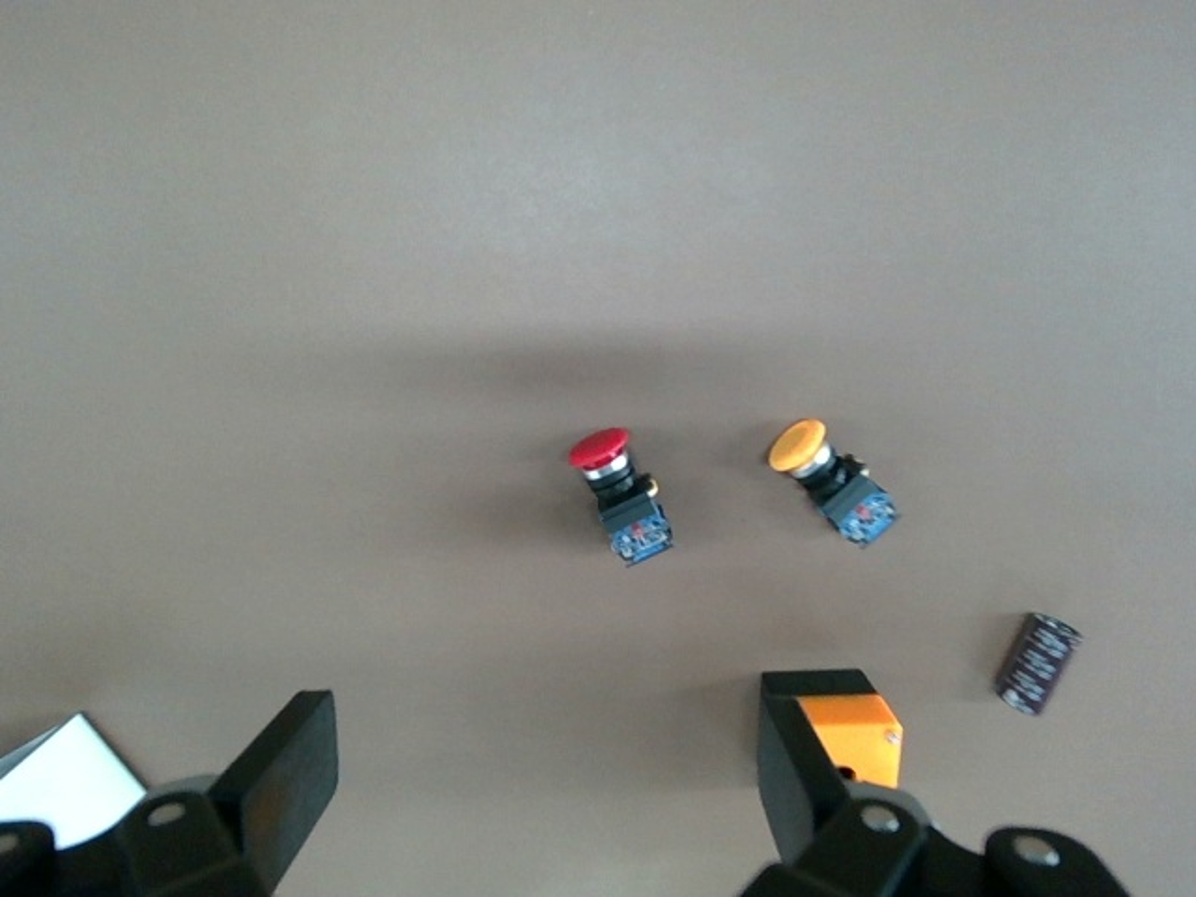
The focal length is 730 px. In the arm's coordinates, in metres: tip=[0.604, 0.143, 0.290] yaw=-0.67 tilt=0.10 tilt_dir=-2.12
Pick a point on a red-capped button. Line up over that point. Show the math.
Red-capped button: pixel (600, 447)
Spot straight below the gripper: (573, 452)
Gap right in the picture ≈ 0.015 m
Gap up in the picture ≈ 0.005 m
Picture right, in the arm's axes = (cos(yaw), sin(yaw)) = (cos(-0.67), sin(-0.67)) = (0.784, -0.621)
Picture up, in the arm's axes = (-sin(yaw), cos(yaw)) = (0.621, 0.784)
Move = gap right × picture right + gap up × picture up = 0.015 × (0.784, -0.621) + 0.005 × (0.621, 0.784) = (0.015, -0.005) m
New position = tip + move = (0.604, 0.143) + (0.015, -0.005) = (0.619, 0.138) m
Length of the move = √(0.015² + (-0.005)²) = 0.016 m
Already lined up (within 0.02 m)? 0.016 < 0.02, so yes
